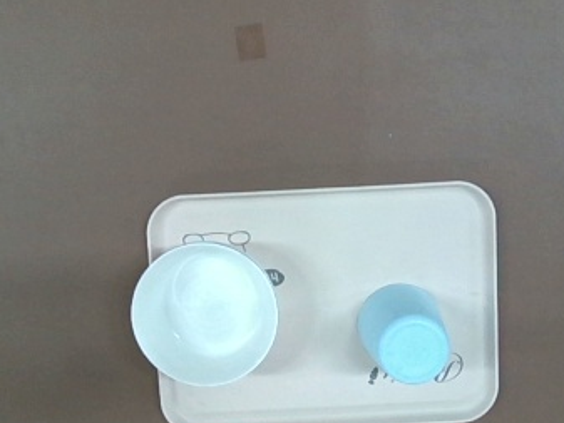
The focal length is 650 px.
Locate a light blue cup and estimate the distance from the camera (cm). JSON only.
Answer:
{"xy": [402, 330], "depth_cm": 49.0}

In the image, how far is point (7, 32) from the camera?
1.862ft

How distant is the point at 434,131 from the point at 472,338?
190 mm

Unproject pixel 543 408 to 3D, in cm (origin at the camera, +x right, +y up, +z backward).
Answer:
(24.1, -18.2, -58.3)

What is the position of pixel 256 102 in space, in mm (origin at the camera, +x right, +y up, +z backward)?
(-21, 94, -567)

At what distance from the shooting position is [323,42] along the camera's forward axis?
0.562 metres

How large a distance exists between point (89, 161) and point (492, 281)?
1.222 feet

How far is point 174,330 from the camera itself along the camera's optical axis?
0.562 meters

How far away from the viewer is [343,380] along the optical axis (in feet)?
1.916

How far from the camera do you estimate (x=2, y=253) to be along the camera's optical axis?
1.914 feet

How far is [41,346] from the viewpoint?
589 millimetres

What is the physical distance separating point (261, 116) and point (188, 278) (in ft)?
0.507

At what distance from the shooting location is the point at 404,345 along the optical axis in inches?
19.27

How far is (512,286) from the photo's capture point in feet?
1.888

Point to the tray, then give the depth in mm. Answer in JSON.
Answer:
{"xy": [328, 218], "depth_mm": 573}

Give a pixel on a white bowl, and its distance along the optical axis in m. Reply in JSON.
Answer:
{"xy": [206, 313], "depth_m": 0.567}

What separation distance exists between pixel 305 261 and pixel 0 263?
0.272 metres
